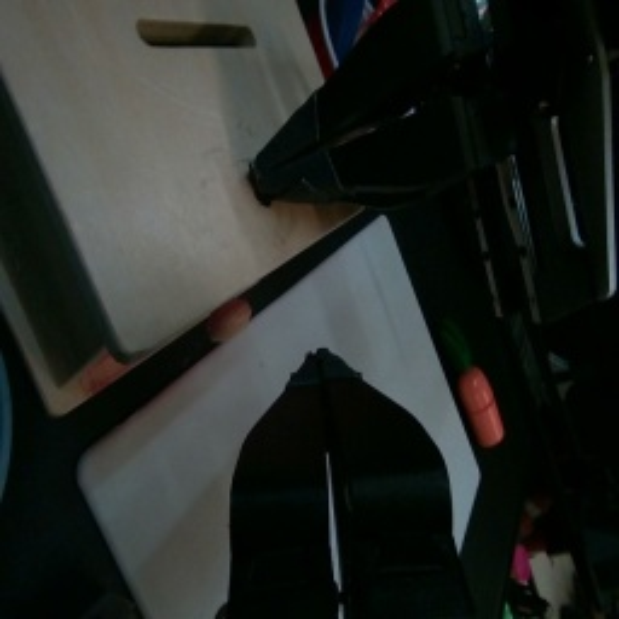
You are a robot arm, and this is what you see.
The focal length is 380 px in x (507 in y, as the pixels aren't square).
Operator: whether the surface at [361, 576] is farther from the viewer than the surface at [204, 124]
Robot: No.
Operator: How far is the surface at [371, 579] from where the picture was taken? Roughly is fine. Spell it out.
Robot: Eight centimetres.
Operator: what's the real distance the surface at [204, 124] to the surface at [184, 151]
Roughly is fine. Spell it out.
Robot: Two centimetres.
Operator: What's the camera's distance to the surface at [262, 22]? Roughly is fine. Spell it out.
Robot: Twenty-two centimetres.
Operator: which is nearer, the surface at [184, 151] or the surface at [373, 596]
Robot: The surface at [373, 596].
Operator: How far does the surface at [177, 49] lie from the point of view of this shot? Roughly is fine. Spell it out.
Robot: Seventeen centimetres.
